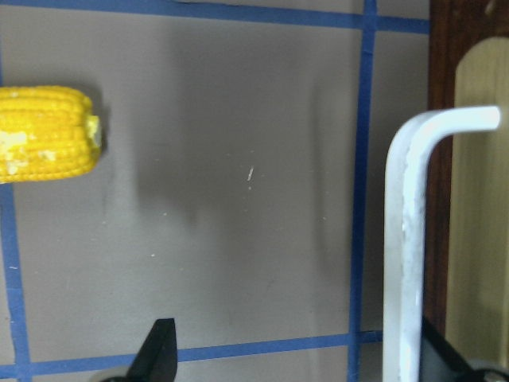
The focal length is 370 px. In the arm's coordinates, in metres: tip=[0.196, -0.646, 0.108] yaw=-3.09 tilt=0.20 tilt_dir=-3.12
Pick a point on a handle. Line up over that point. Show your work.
Handle: pixel (401, 239)
Where the gripper would land: (244, 254)
Error right in the picture: about 0.038 m
Error up in the picture: about 0.041 m
Picture right, in the arm's axes = (cos(yaw), sin(yaw)) = (cos(-3.09), sin(-3.09)) = (-0.999, -0.052)
Picture up, in the arm's axes = (-sin(yaw), cos(yaw)) = (0.052, -0.999)
Move = error right * picture right + error up * picture up = 0.038 * (-0.999, -0.052) + 0.041 * (0.052, -0.999) = (-0.036, -0.043) m
Target = tip + move = (0.196, -0.646) + (-0.036, -0.043) = (0.160, -0.689) m
Distance to move = sqrt((-0.036)^2 + (-0.043)^2) = 0.056 m
Already lined up (within 0.02 m)? 0.056 >= 0.02, so no
